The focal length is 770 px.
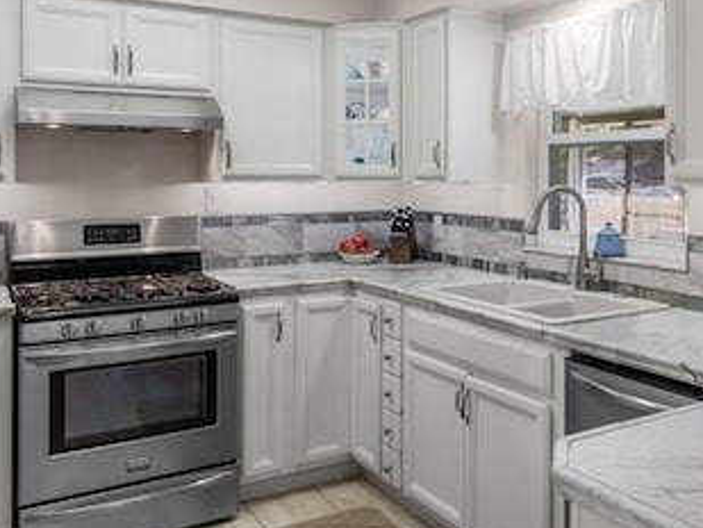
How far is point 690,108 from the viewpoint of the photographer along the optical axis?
2.22 metres

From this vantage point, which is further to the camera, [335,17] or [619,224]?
[335,17]

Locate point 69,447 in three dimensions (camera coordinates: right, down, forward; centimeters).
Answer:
(-101, 66, 314)

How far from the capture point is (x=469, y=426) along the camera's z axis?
277 cm

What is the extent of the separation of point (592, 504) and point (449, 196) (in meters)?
2.94

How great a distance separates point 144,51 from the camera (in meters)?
3.60

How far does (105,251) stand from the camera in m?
3.71

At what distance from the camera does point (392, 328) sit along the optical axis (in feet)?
10.8

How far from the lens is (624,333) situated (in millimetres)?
2248

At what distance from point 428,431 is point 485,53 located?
1773 mm

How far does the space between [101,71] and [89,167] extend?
46cm

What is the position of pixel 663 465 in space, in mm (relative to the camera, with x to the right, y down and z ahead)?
(520, 336, 1263)

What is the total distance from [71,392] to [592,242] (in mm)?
2113

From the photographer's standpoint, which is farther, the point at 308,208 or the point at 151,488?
the point at 308,208

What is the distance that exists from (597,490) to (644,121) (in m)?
2.14

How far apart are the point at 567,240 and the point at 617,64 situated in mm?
856

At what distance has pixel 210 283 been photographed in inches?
138

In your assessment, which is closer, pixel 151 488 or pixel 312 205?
pixel 151 488

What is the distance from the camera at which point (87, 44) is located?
3491mm

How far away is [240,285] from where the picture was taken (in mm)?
3463

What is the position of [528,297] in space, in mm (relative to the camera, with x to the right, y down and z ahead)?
(769, 142, 3289)
